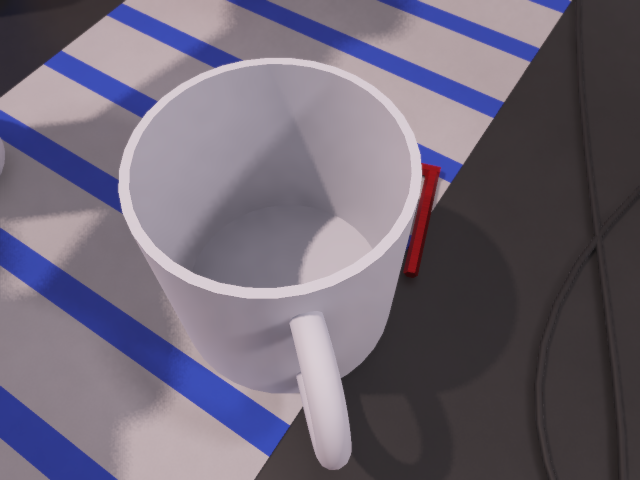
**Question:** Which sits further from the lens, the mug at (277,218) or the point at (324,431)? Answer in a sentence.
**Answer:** The more distant is the mug at (277,218).

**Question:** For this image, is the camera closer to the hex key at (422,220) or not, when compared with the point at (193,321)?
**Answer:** No

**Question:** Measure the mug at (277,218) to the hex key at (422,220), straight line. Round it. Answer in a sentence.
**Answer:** I'd say 7 cm.

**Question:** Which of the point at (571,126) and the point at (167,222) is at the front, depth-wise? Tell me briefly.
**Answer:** The point at (167,222), I think.

